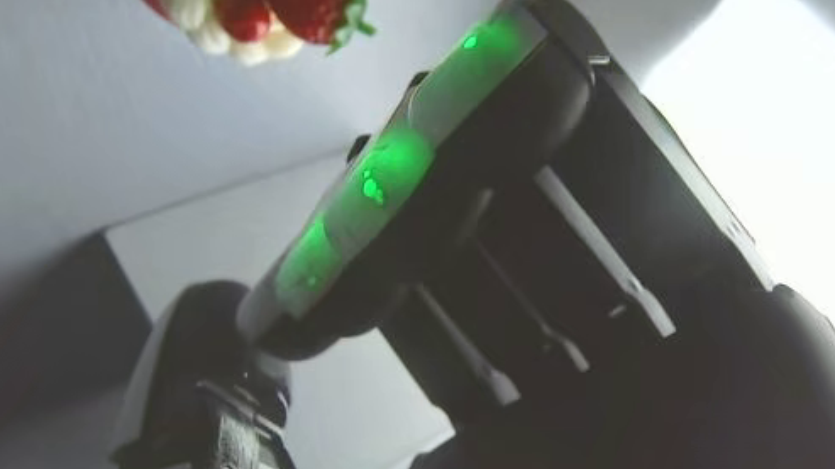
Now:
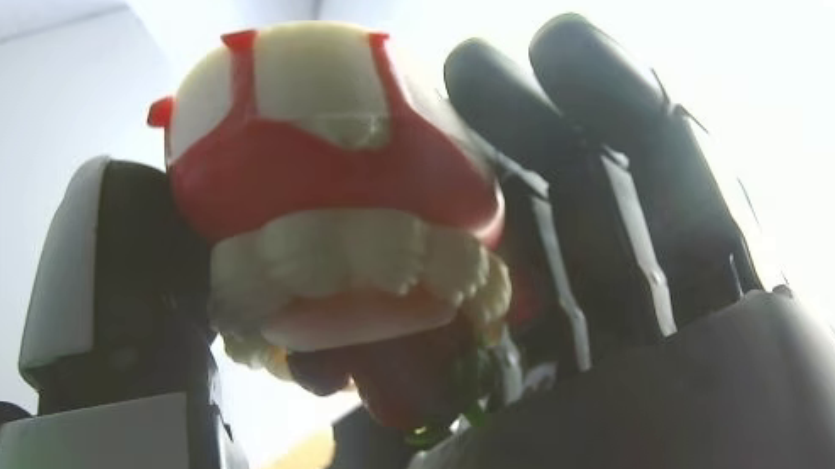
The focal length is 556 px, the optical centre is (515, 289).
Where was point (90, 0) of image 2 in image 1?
[344, 144]
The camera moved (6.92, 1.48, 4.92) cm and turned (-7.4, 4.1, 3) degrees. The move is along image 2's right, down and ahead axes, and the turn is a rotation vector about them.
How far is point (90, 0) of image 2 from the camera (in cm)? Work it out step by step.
In image 1: (344, 144)
Lens distortion: small
With the camera's turn undone = (344, 144) rotated by (7.4, -4.1, -3) degrees = (281, 70)
Disparity in x = 281 − 90 = 191 px
Pixels from centre = 281 − 515 = -234 px
Depth = (focal length × move right − pixels from centre × move ahead) ÷ disparity = (556 × 6.92 − (-234) × 4.92) ÷ 191 = (3847.52 − (-1151.28)) ÷ 191 = 4998.8 ÷ 191 = 26.2 cm
